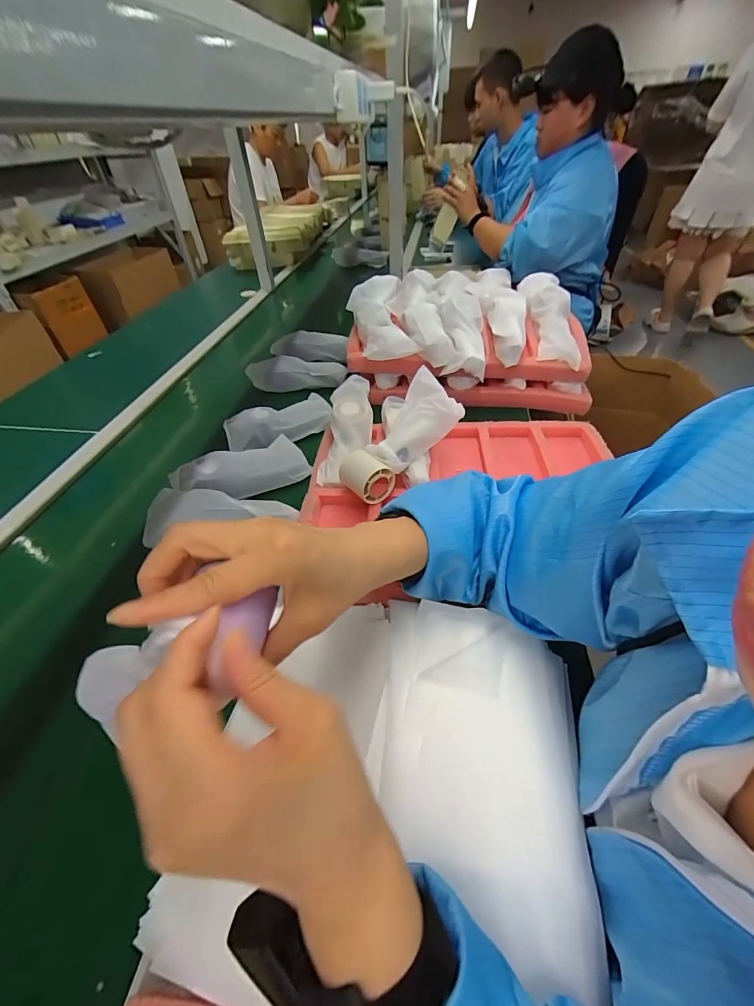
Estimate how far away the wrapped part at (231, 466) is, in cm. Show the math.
Edge pixels: (174, 489), (305, 456)
True span ≈ 20.4 cm
Span in the image = √((305 − 174)² + (489 − 456)²) = 135 px
Focal length ≈ 380 px
Distance from the camera = focal length × true span ÷ span in the image = 380 × 20.4 ÷ 135 = 57.4 cm
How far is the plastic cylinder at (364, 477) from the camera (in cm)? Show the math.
Edge pixels: (344, 458), (390, 495)
True span ≈ 8.0 cm
Span in the image = √((390 − 344)² + (495 − 458)²) = 59 px
Distance from the camera = focal length × true span ÷ span in the image = 380 × 8.0 ÷ 59 = 51.5 cm
